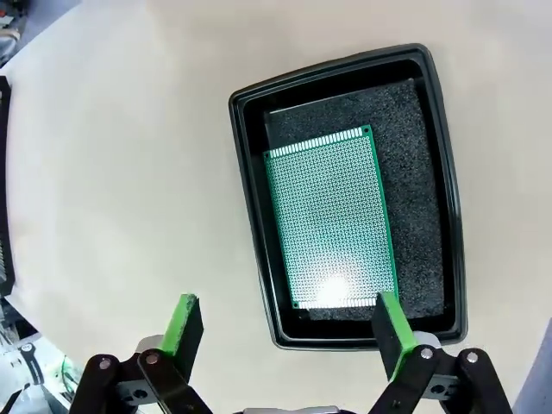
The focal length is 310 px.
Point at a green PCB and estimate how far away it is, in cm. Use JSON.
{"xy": [335, 220], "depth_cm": 21.0}
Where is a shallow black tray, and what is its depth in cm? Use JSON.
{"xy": [246, 113], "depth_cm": 21.1}
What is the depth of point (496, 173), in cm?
17.0
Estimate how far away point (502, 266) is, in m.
0.173
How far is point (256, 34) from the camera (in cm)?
22.2
